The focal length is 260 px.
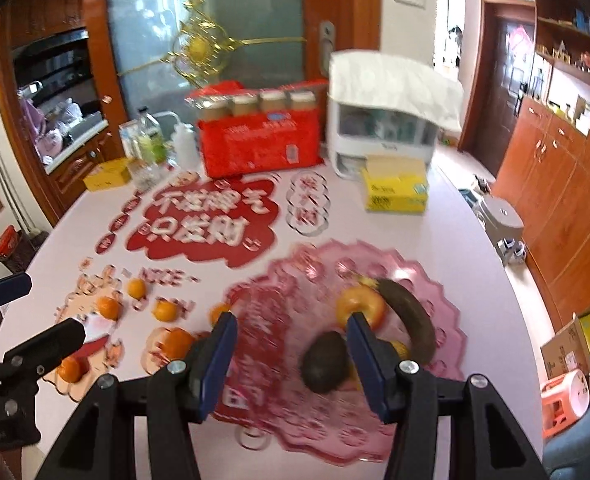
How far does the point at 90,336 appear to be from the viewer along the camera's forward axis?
29.3cm

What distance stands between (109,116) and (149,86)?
0.186 meters

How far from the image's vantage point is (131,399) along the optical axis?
57 mm

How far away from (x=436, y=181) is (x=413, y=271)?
1.309 ft

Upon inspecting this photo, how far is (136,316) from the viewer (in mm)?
328

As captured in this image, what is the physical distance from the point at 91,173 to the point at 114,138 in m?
0.155

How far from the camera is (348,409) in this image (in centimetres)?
23.0

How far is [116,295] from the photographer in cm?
35.4

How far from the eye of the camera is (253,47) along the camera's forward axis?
0.529 metres

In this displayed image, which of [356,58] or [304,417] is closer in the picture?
[304,417]

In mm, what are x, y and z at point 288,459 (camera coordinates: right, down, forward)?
(-6, 242, 202)

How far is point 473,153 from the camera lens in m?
2.438

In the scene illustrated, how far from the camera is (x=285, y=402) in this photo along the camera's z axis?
223 mm

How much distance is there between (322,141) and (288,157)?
0.521 ft

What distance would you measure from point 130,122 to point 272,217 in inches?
24.68

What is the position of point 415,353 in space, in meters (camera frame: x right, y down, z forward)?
(0.123, 0.114, 0.217)

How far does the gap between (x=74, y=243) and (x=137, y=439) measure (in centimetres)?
49.4

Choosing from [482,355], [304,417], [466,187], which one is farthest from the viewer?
[466,187]

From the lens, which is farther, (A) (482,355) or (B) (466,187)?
(B) (466,187)

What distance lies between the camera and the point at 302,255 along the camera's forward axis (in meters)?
0.330

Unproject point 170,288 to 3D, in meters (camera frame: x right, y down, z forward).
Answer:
(-0.201, 0.077, 0.368)

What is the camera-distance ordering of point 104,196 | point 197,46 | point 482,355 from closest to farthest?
point 482,355 → point 197,46 → point 104,196

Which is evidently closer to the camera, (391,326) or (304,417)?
(304,417)
